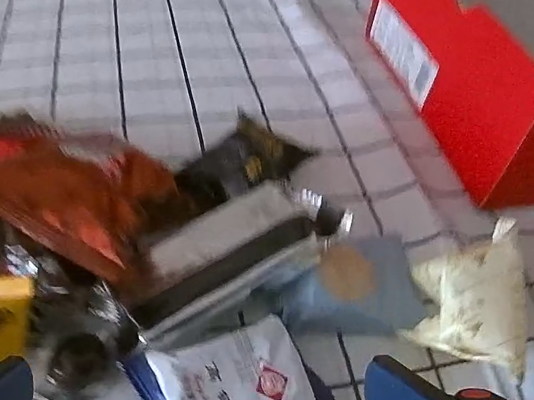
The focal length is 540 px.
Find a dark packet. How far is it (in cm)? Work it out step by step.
Pixel: (250, 155)
Endpoints: (204, 205), (275, 134)
Span in the image = √((275 - 204)² + (205 - 134)²) = 100 px
Physical span ≈ 5.6 cm
Depth = focal length × physical span / span in the image = 540 × 5.6 / 100 = 30.2 cm
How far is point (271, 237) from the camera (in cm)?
24.7
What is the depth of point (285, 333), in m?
0.23
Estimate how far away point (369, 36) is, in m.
0.43
